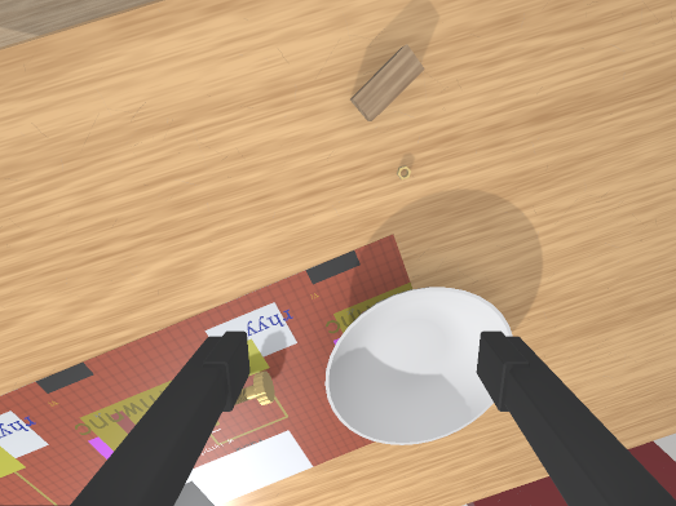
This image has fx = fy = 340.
measured depth of the bowl at (412, 365): 14in
estimated 3D distance, the nut at (407, 173) to point (511, 461): 15in
measured depth of point (422, 478): 16in
Euclidean the block at (388, 83)–the bowl at (412, 365): 10in
measured depth of the block at (388, 83): 9in
